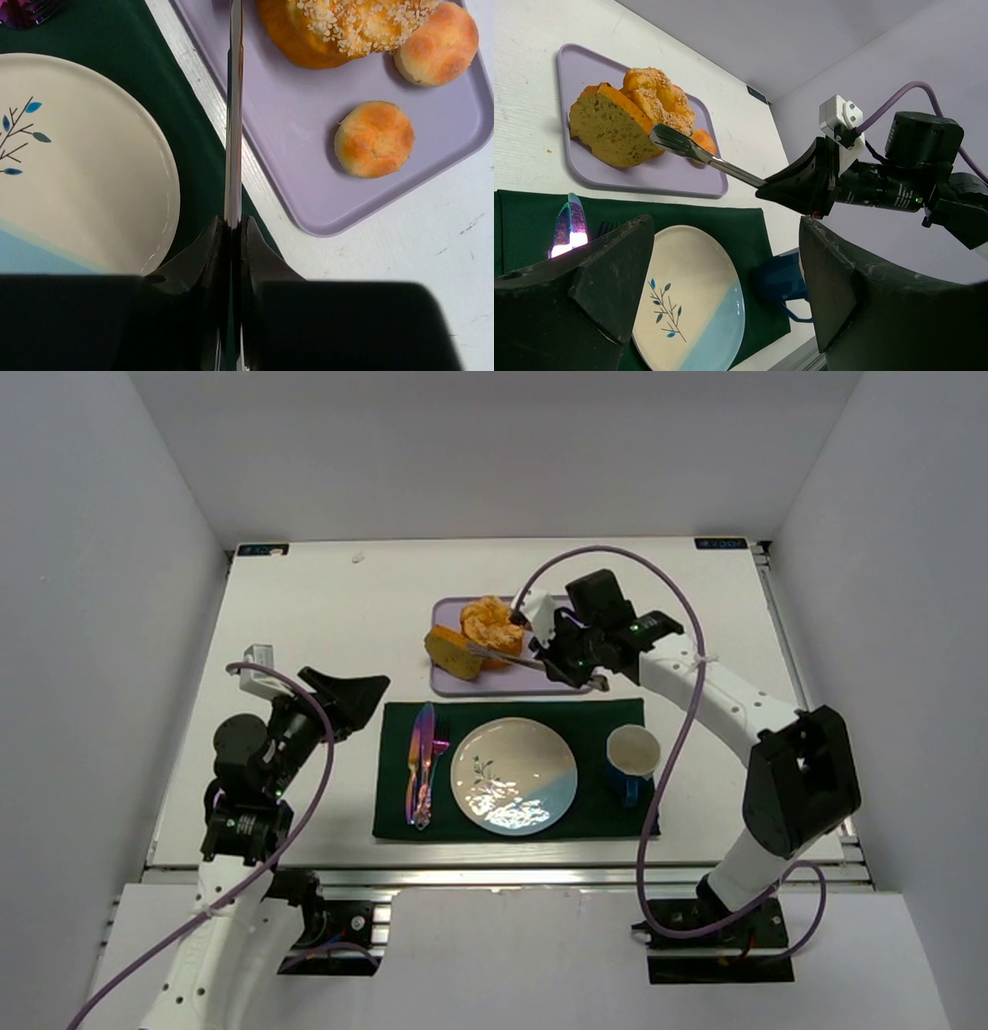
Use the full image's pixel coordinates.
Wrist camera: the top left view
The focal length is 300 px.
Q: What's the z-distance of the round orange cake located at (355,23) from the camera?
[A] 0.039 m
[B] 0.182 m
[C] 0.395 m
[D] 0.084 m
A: B
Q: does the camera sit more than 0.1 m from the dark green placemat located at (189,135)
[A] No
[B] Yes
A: B
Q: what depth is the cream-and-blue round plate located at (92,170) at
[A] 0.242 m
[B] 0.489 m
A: A
